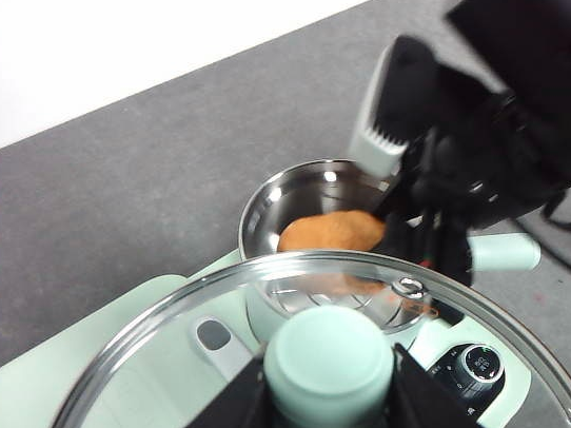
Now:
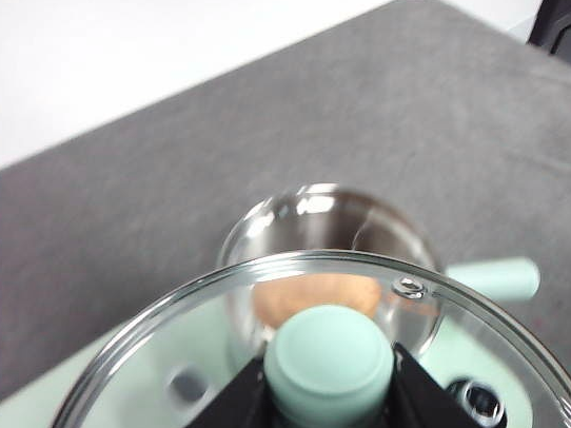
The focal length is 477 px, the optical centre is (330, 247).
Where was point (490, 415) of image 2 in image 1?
[488, 377]
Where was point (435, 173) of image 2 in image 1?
hidden
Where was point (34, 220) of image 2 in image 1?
[59, 187]
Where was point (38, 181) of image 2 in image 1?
[62, 150]
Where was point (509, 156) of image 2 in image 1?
hidden
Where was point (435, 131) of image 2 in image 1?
hidden
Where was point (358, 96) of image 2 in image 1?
[371, 77]
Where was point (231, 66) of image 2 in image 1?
[247, 45]
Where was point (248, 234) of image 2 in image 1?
[268, 198]
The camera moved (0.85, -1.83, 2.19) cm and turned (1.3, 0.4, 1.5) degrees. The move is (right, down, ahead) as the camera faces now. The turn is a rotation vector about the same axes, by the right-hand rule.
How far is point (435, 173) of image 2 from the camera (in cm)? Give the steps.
Same point in image 1: hidden, so can't triangulate
Estimated depth ≈ 60.6 cm
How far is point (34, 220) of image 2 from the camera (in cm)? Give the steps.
Same point in image 1: (59, 187)
Lens distortion: small
With the camera's turn undone = (59, 187) rotated by (-1.3, -0.4, -1.5) degrees = (54, 205)
Disparity in x = 54 - 34 = 20 px
Pixels from centre = 54 - 330 = -276 px
Depth = (focal length * move right - pixels from centre * move ahead) / disparity = (477 * 0.85 - (-276) * 2.19) / 20 = (405.45 - (-604.44)) / 20 = 1009.89 / 20 = 50.5 cm
